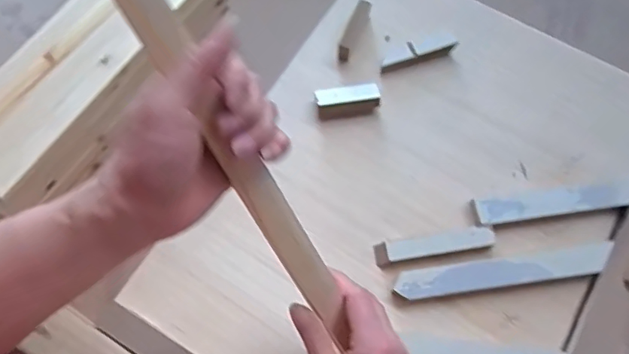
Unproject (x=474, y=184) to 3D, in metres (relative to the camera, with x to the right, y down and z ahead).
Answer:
(0.187, 0.008, 0.619)

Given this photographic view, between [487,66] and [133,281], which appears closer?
[133,281]

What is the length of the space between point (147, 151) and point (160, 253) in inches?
11.53

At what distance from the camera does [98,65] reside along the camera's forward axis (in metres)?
0.552

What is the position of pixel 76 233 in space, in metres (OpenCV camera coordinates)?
(-0.146, 0.035, 0.325)

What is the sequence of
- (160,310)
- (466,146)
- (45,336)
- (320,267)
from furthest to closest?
(466,146) > (160,310) > (45,336) > (320,267)

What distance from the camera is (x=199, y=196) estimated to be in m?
0.361

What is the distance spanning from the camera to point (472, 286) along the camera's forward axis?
553mm

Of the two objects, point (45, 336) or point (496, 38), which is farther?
point (496, 38)

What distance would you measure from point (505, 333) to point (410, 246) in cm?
13.1

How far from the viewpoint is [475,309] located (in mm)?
562

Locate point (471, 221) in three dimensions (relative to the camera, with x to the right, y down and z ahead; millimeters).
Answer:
(176, 50, 591)

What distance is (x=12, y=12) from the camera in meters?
0.703

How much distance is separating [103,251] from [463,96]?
0.472m

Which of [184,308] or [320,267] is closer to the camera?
[320,267]

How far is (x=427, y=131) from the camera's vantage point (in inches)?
25.51

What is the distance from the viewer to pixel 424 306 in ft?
1.835

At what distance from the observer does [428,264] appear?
0.562 m

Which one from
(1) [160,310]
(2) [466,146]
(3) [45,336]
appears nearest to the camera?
(3) [45,336]

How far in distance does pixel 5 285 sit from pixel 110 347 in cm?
22.4

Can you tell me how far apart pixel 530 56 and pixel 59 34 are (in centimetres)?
54.2

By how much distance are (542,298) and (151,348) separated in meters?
0.417

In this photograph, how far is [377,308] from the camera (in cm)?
43.7
